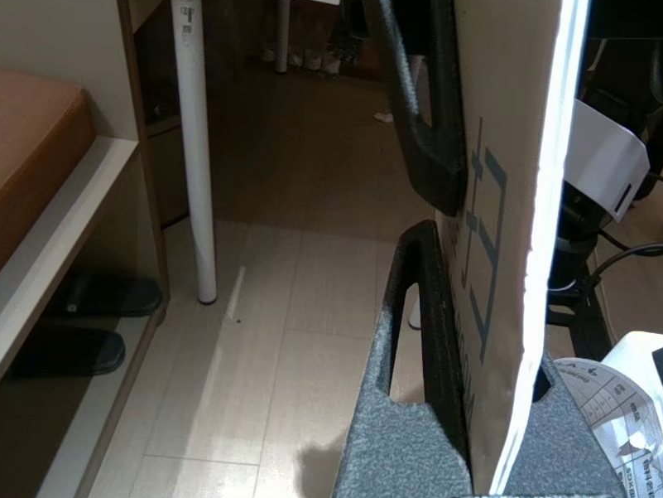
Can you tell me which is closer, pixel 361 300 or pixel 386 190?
pixel 361 300

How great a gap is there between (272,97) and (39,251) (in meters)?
1.211

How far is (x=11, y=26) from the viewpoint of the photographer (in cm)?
76.8

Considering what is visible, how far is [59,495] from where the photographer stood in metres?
0.830

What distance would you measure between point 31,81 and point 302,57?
47.73 inches

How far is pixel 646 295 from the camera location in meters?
1.383

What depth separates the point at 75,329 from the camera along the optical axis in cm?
99.5

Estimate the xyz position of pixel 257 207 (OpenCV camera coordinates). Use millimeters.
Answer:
(-186, -106, 1412)

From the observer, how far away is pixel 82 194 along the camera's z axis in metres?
0.773

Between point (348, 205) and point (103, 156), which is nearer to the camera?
point (103, 156)

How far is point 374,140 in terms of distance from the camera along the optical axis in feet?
5.583

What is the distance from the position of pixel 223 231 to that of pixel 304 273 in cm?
23.0

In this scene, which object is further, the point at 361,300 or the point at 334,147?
the point at 334,147

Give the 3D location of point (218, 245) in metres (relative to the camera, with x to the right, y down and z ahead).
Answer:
(-0.261, -0.008, 1.304)

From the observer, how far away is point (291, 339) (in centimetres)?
114.6

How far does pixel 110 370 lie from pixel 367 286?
1.862 ft

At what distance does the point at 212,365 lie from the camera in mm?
1081
